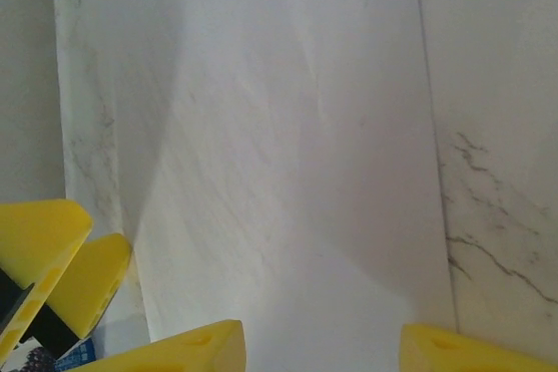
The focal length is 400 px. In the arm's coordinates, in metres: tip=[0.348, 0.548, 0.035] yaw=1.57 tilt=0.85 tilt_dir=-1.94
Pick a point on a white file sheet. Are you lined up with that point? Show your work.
White file sheet: at (302, 145)
Spot straight below the gripper: (369, 317)
Error right in the image ≈ -0.025 m
Error up in the image ≈ 0.044 m
Image right, in the arm's axes = (cos(yaw), sin(yaw)) = (cos(1.57), sin(1.57)) = (0.001, 1.000)
Image up, in the arm's axes = (-sin(yaw), cos(yaw)) = (-1.000, 0.001)
Move = error right · image right + error up · image up = -0.025 · (0.001, 1.000) + 0.044 · (-1.000, 0.001) = (-0.044, -0.025) m
New position = tip + move = (0.348, 0.548) + (-0.044, -0.025) = (0.304, 0.523) m
Length of the move = √((-0.044)² + (-0.025)²) = 0.051 m
Lined up (within 0.02 m)? 0.051 ≥ 0.02, so no
